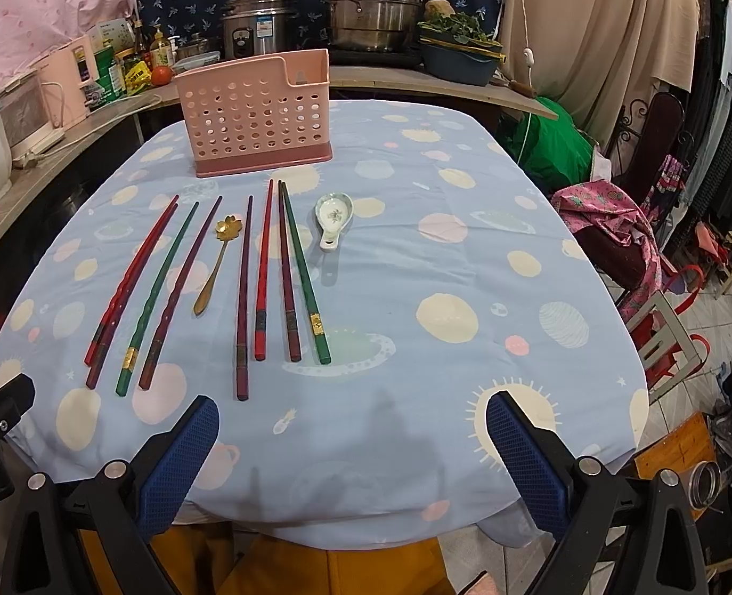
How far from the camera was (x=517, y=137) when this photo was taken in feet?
2.84

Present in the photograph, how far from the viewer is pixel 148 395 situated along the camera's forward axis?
18.8 centimetres

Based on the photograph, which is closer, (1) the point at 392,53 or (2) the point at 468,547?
(2) the point at 468,547

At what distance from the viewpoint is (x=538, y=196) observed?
38.2 centimetres

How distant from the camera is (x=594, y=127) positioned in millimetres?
980

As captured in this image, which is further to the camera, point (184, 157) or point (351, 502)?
point (184, 157)

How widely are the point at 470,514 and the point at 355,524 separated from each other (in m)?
0.07

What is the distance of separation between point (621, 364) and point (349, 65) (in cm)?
95.4

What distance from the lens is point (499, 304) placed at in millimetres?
253

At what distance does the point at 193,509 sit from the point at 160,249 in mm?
248

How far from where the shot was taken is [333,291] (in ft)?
0.84

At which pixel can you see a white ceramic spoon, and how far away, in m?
[332,217], 0.315 m

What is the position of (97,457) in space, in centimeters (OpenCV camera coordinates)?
(-18.7, 11.0, 15.2)

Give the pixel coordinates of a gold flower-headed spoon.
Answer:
(216, 263)

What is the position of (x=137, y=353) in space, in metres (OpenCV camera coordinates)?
(-0.177, 0.042, 0.208)

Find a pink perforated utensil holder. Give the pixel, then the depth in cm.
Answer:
(257, 113), 33.4 cm

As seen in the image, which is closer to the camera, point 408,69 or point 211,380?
point 211,380

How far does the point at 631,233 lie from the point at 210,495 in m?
1.19

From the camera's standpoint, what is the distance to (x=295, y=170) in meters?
0.38

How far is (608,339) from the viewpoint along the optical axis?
0.23 metres
